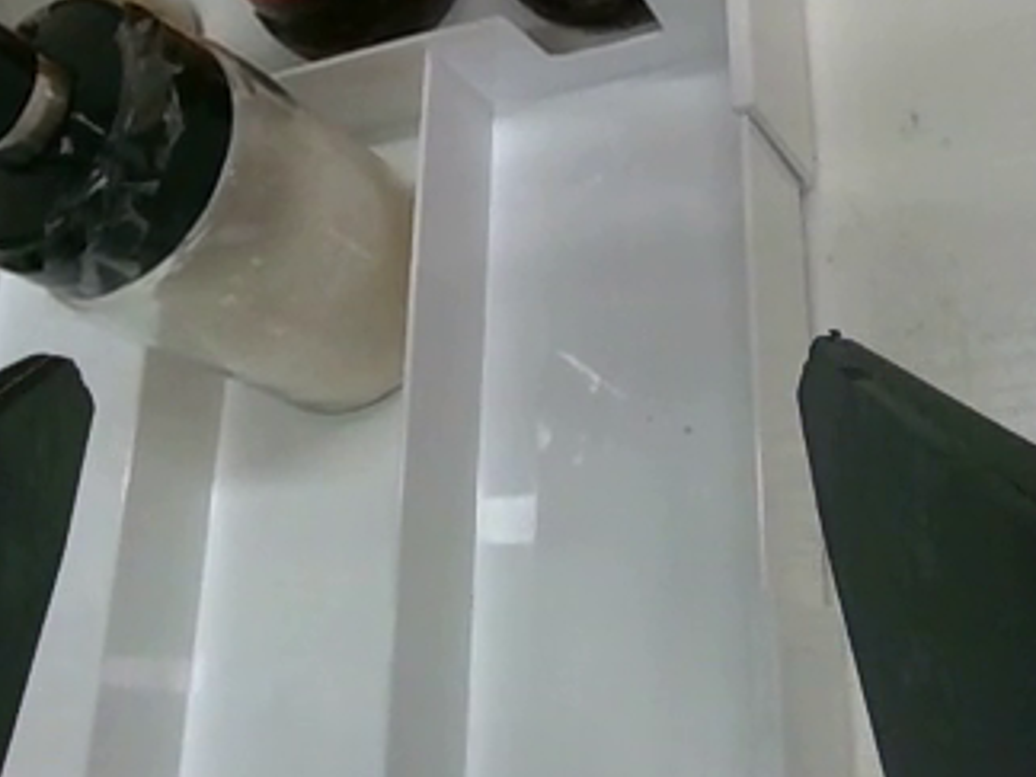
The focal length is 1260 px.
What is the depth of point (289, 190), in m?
0.27
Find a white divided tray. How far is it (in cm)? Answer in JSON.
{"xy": [458, 673], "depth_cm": 27.2}
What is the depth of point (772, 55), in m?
0.27
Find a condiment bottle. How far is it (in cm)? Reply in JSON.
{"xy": [132, 171], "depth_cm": 23.2}
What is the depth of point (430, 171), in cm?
29.9
